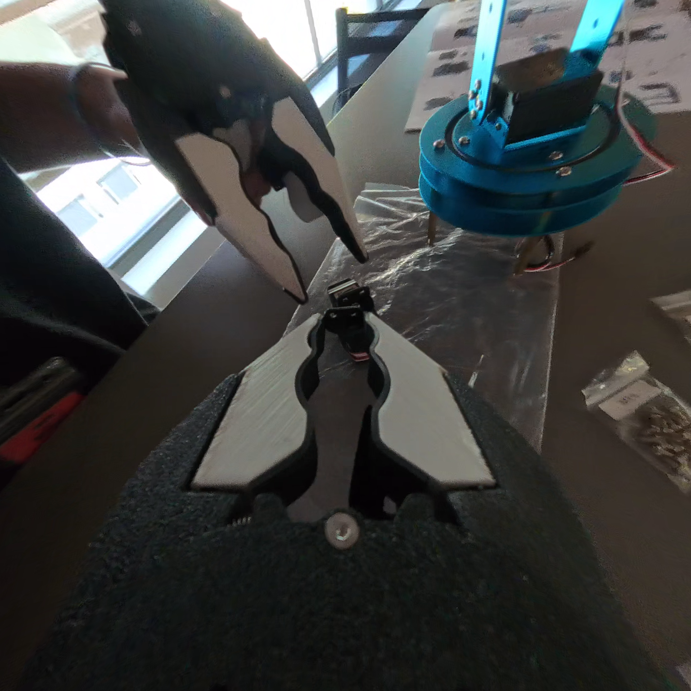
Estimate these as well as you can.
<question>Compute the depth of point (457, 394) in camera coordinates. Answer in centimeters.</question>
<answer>It's roughly 8.6 cm from the lens.</answer>
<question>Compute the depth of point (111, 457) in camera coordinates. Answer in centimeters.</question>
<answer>It's roughly 19.8 cm from the lens.</answer>
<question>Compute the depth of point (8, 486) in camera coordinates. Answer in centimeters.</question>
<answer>It's roughly 20.1 cm from the lens.</answer>
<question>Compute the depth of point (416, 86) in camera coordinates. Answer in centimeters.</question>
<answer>It's roughly 38.5 cm from the lens.</answer>
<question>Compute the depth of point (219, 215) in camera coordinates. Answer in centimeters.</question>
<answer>It's roughly 15.3 cm from the lens.</answer>
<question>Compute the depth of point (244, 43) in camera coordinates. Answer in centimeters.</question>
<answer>It's roughly 15.7 cm from the lens.</answer>
